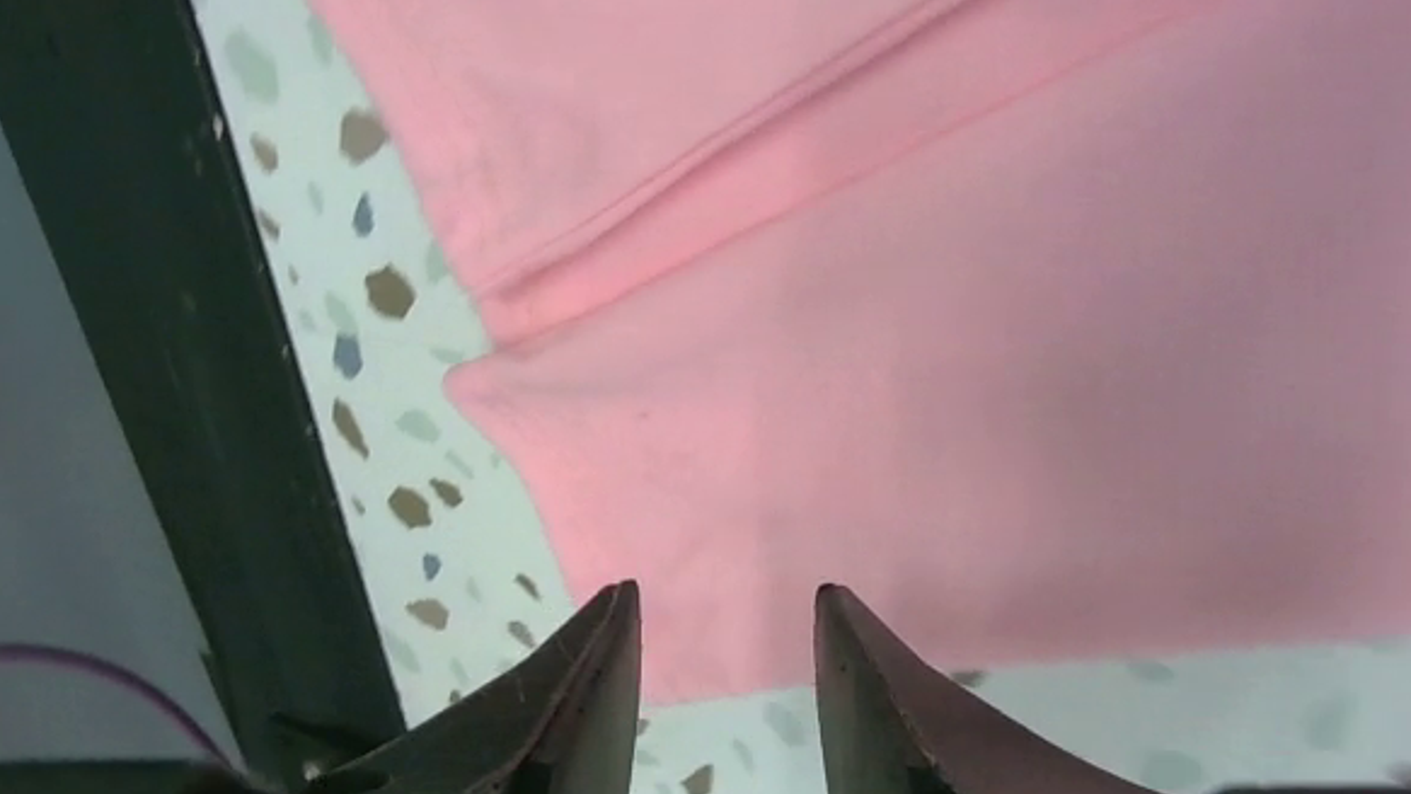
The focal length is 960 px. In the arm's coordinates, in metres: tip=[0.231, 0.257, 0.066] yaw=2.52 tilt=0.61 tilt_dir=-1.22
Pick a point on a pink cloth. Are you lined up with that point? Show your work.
Pink cloth: at (1000, 267)
Going straight down, the gripper lands at: (884, 437)
Gap right in the picture ~ 0.019 m
Gap up in the picture ~ 0.039 m
Picture right, in the arm's axes = (cos(yaw), sin(yaw)) = (cos(2.52), sin(2.52)) = (-0.813, 0.582)
Picture up, in the arm's axes = (-sin(yaw), cos(yaw)) = (-0.582, -0.813)
Move = gap right * picture right + gap up * picture up = 0.019 * (-0.813, 0.582) + 0.039 * (-0.582, -0.813) = (-0.038, -0.021) m
Target = tip + move = (0.231, 0.257) + (-0.038, -0.021) = (0.193, 0.236) m
Length of the move = sqrt((-0.038)**2 + (-0.021)**2) = 0.043 m
Lined up (within 0.02 m)? 0.043 >= 0.02, so no
